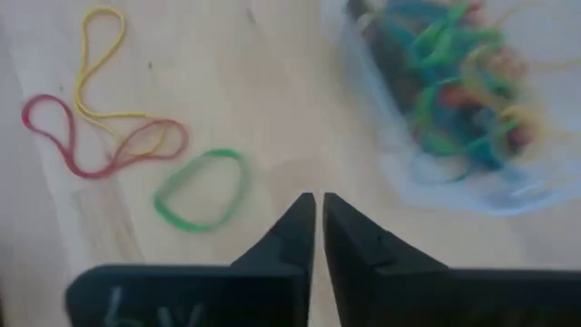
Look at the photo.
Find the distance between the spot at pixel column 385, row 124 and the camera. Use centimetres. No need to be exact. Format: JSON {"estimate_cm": 22}
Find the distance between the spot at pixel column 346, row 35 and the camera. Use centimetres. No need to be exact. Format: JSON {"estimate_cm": 23}
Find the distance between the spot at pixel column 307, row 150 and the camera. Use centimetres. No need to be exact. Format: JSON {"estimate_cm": 21}
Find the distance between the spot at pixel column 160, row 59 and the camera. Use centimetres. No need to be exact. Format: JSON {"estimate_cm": 23}
